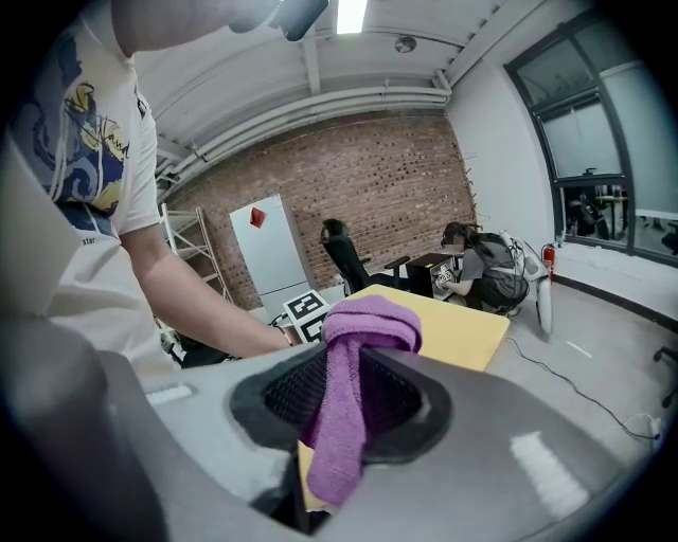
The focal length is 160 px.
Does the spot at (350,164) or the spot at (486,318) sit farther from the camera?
the spot at (350,164)
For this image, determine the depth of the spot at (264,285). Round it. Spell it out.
one hundred forty centimetres
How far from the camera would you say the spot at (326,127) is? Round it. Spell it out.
one hundred sixty-one centimetres
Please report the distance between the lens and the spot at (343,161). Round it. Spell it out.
one hundred seventy-three centimetres
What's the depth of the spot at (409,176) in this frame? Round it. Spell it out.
one hundred seventy-nine centimetres
